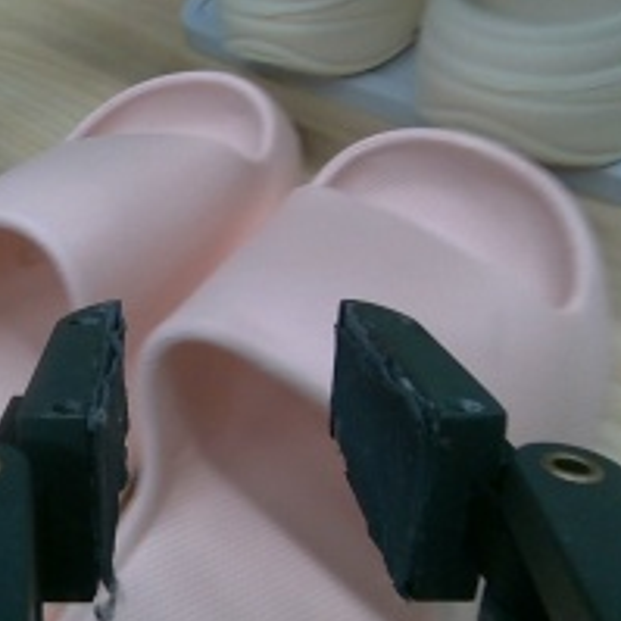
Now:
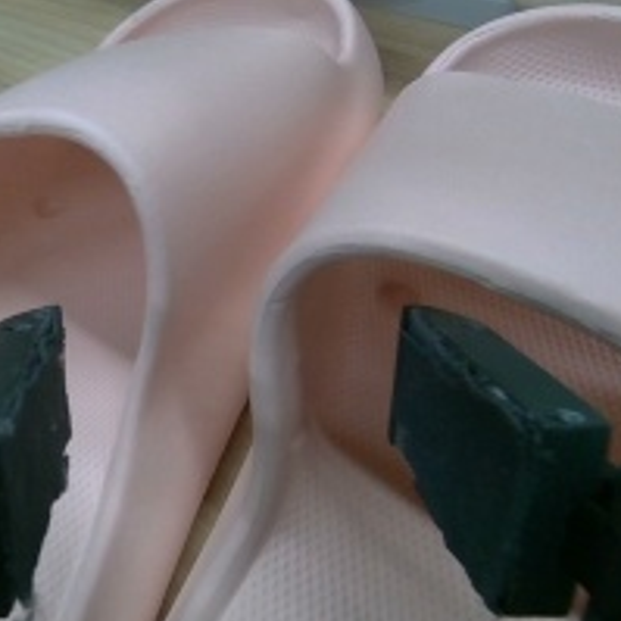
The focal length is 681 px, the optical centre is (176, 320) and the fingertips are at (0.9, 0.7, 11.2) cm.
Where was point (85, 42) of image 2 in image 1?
[76, 106]
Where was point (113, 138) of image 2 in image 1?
[54, 238]
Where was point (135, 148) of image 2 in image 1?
[69, 244]
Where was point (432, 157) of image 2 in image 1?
[275, 262]
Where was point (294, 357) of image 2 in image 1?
[171, 400]
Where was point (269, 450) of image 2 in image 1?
[154, 468]
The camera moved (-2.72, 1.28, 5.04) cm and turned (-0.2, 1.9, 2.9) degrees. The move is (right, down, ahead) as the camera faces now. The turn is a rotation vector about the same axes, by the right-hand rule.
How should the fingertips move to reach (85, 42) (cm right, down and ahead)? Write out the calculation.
In image 1: (76, 106)
Lens distortion: small
With the camera's turn undone = (76, 106) rotated by (0.2, -1.9, -2.9) degrees = (42, 108)
Parallax in y = 108 - 42 = 66 px
Pixels from centre = 108 - 320 = -212 px
Depth = (focal length * move down - pixels from centre * move ahead) / parallax = (681 * 1.28 - (-212) * 5.04) / 66 = (871.68 - (-1068.48)) / 66 = 1940.16 / 66 = 29.4 cm
Right of the camera = (x - centre x) * depth / focal length = (85 - 176) * 29.4 / 681 = -3.9 cm
Down from the camera = (y - centre y) * depth / focal length = (42 - 320) * 29.4 / 681 = -12.0 cm
Offset = (right, down, depth) - fingertips = (-3.9, -12.0, 29.4) - (0.9, 0.7, 11.2) = (-4.8, -12.7, 18.2) cm
Is that point where the fingertips would close? no
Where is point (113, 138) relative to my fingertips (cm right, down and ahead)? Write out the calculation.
In image 1: (54, 238)
Lens distortion: small
With the camera's turn undone = (54, 238) rotated by (0.2, -1.9, -2.9) degrees = (26, 242)
Parallax in y = 242 - 138 = 104 px
Pixels from centre = 242 - 320 = -78 px
Depth = (focal length * move down - pixels from centre * move ahead) / parallax = (681 * 1.28 - (-78) * 5.04) / 104 = (871.68 - (-393.12)) / 104 = 1264.8 / 104 = 12.2 cm
Right of the camera = (x - centre x) * depth / focal length = (113 - 176) * 12.2 / 681 = -1.1 cm
Down from the camera = (y - centre y) * depth / focal length = (138 - 320) * 12.2 / 681 = -3.3 cm
Offset = (right, down, depth) - fingertips = (-1.1, -3.3, 12.2) - (0.9, 0.7, 11.2) = (-2.0, -4.0, 1.0) cm
Is that point where the fingertips would close? no
